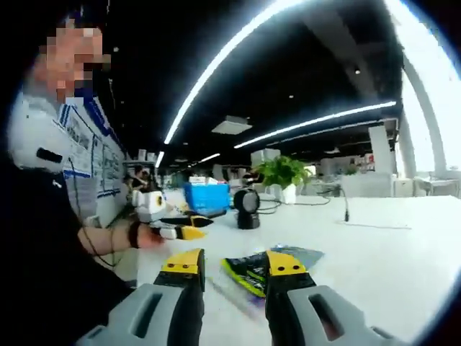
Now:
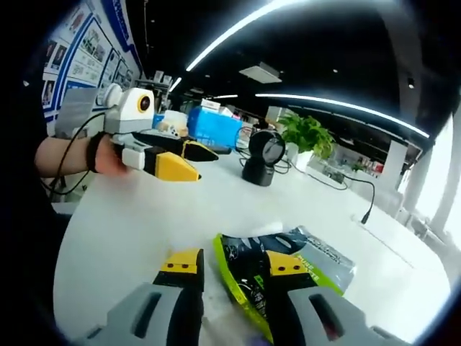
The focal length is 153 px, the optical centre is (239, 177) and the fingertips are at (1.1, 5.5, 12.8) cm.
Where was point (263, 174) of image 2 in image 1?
[252, 220]
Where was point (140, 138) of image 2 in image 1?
[165, 221]
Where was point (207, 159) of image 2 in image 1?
[208, 224]
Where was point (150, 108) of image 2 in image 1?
[164, 201]
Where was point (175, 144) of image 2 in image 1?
[186, 220]
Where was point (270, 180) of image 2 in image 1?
[258, 222]
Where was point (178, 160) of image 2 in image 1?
[193, 228]
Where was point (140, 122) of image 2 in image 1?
[161, 211]
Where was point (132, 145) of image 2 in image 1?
[165, 226]
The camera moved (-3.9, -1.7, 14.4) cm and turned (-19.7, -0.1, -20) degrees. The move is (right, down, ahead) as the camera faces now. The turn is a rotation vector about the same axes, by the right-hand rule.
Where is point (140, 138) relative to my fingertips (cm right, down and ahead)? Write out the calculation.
Same point in image 1: (165, 221)
Lens distortion: too large to triangulate
Depth ~ 18.0 cm
Right of the camera ~ -14.3 cm
Down from the camera ~ -5.7 cm
Offset = (right, down, depth) - fingertips = (-14.3, -5.7, 18.0) - (1.1, 5.5, 12.8) = (-15.4, -11.2, 5.2) cm
Between the fingers? no
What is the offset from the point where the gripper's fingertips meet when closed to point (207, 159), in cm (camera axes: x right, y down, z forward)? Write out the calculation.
Same point in image 1: (208, 224)
Lens distortion: small
Corrected for the turn = (208, 224) rotated by (19.7, 0.1, 20) degrees = (204, 158)
Parallax in x = 204 - 207 = -3 px, too small to triangulate
Depth ~ 21.7 cm
Right of the camera ~ -4.7 cm
Down from the camera ~ -2.6 cm
Offset = (right, down, depth) - fingertips = (-4.7, -2.6, 21.7) - (1.1, 5.5, 12.8) = (-5.8, -8.1, 8.9) cm
Between the fingers? no
